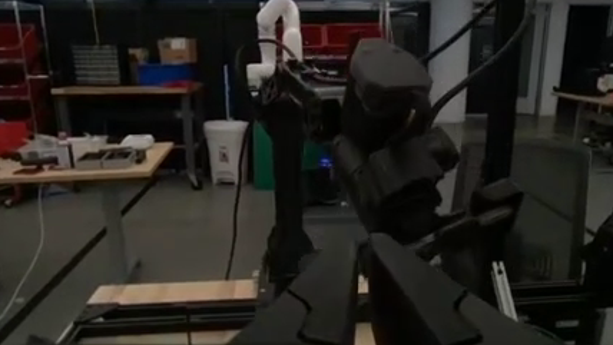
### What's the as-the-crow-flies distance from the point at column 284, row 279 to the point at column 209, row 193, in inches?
I get 144.6 in.

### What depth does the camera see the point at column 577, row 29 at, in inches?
202.2 in.

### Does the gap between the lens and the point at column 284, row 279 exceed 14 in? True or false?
True

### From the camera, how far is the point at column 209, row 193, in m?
I'd estimate 4.352 m.

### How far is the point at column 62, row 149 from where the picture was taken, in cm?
Depth: 236.3 cm.

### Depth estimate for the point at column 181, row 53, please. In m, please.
Depth: 4.380 m.

